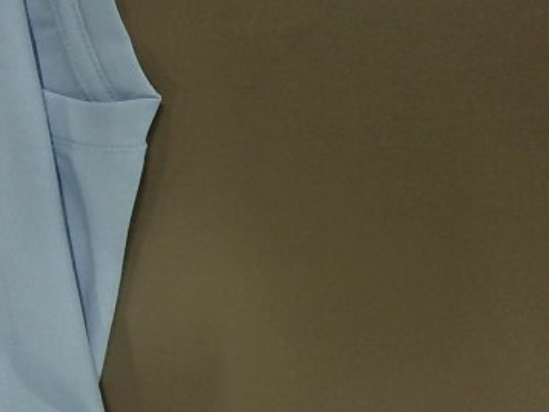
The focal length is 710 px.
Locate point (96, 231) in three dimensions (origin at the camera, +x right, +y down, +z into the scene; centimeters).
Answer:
(-6.8, 1.0, 27.2)

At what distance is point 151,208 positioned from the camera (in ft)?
0.883

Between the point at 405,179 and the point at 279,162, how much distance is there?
0.045 meters

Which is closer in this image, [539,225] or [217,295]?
[539,225]

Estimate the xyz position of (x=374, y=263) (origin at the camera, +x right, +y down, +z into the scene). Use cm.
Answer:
(3.6, 2.0, 25.6)

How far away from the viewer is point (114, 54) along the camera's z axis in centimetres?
26.4

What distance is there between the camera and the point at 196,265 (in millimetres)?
269

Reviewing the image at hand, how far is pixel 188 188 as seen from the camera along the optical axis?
0.871 feet

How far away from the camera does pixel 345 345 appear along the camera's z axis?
26.2 cm

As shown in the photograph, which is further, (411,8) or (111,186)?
(111,186)

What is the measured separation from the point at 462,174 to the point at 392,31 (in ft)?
0.181

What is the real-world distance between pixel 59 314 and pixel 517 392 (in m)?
0.171

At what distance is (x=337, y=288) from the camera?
0.260 meters

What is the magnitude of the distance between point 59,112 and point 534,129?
0.566ft

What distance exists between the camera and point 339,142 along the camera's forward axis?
0.830ft

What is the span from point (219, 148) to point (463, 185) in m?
0.088

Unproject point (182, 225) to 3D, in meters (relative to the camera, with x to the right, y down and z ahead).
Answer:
(-0.035, 0.007, 0.268)

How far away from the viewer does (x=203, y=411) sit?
276mm

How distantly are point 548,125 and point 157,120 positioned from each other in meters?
0.138

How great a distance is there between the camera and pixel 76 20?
26.4cm
